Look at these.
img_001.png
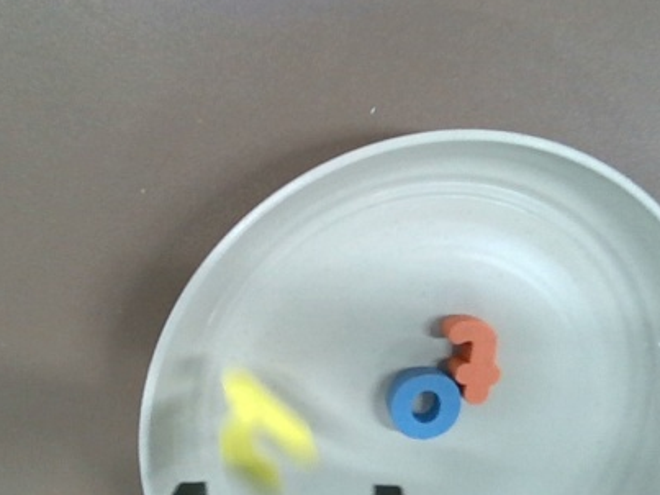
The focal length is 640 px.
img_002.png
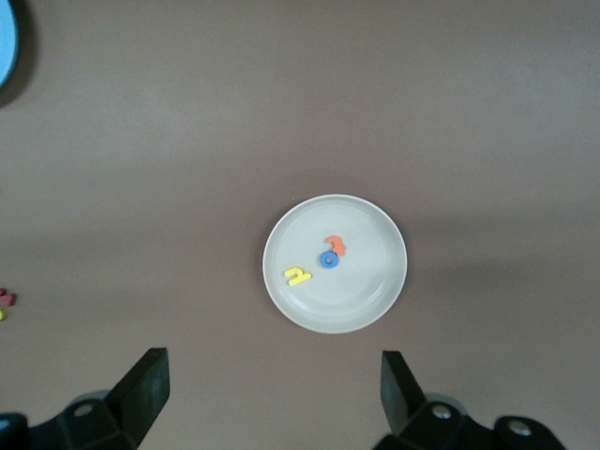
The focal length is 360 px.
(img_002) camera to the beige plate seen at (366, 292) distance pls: 52.6 cm
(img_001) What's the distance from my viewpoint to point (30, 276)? 20.2 cm
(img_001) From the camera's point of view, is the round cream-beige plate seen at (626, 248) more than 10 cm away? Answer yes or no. yes
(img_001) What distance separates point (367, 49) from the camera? 20.4 cm
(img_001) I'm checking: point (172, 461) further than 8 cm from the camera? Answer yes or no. yes
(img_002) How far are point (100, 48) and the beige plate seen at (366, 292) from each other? 48.9 cm
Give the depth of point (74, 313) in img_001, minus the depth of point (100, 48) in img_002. -26.7 cm
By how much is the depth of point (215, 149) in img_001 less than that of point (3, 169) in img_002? 30.1 cm
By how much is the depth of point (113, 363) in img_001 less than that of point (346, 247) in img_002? 30.4 cm
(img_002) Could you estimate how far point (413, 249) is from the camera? 51.8 cm
